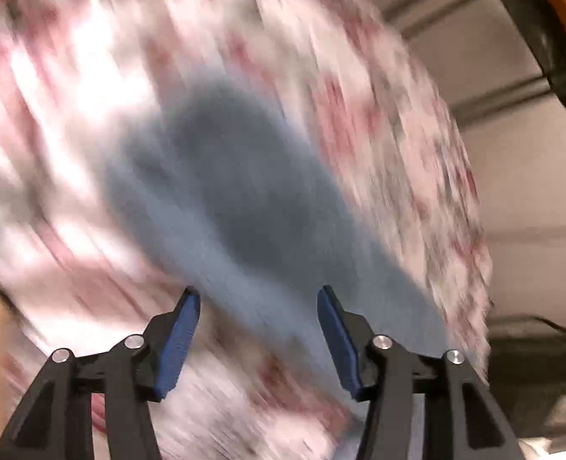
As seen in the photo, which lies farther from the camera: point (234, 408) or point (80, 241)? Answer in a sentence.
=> Between point (234, 408) and point (80, 241), the object deeper in the scene is point (234, 408).
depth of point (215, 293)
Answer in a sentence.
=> The distance from the camera to point (215, 293) comes out to 11.8 cm.
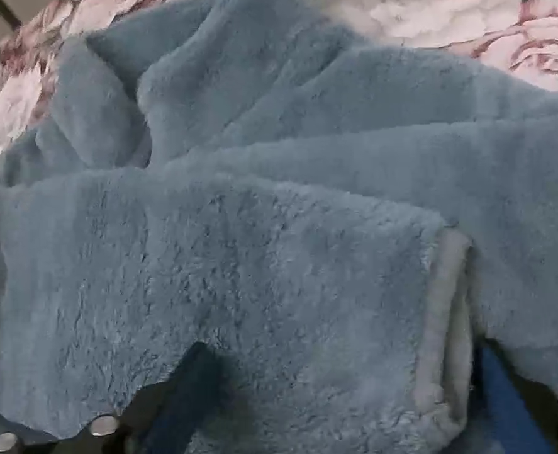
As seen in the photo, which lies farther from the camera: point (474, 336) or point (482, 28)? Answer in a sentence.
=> Between point (474, 336) and point (482, 28), the object deeper in the scene is point (482, 28).
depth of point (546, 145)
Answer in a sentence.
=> The distance from the camera to point (546, 145) comes out to 9.7 cm.
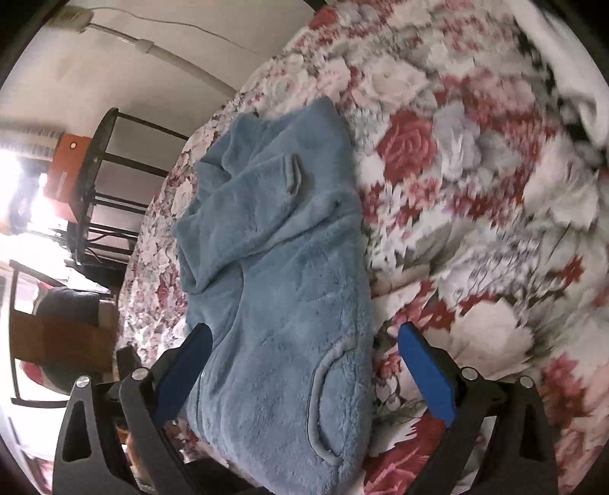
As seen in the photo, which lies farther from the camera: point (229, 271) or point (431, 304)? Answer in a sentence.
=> Between point (229, 271) and point (431, 304), the object deeper in the scene is point (229, 271).
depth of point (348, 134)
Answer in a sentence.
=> The distance from the camera to point (348, 134) comes out to 21.8 cm.
